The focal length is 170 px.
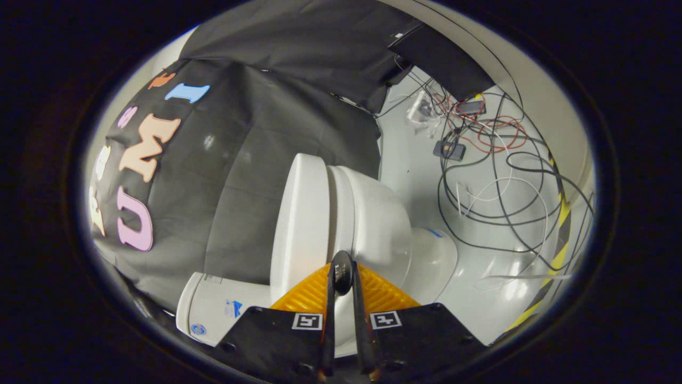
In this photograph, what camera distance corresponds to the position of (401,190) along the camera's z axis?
612 mm

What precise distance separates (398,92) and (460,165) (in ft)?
2.226

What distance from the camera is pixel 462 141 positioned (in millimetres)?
396

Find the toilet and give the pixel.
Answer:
(373,218)

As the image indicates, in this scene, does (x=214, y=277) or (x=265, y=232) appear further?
(x=265, y=232)

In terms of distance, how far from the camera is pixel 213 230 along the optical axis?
0.533 m

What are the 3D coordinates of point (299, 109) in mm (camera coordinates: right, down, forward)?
(-218, -487, 708)

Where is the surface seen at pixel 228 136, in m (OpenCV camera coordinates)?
(-0.492, -0.302, 0.574)

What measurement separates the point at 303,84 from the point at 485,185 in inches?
36.71

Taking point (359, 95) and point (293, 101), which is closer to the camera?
point (293, 101)

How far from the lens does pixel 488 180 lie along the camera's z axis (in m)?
0.310

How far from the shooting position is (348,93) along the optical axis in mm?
802

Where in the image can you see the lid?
(298, 213)

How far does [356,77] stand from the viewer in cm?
72.6

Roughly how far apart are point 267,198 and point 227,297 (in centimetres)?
46.2

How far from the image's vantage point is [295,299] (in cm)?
8.6

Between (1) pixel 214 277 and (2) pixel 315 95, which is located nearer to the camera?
(1) pixel 214 277

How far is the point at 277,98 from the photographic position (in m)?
0.673

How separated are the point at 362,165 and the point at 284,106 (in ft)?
1.705
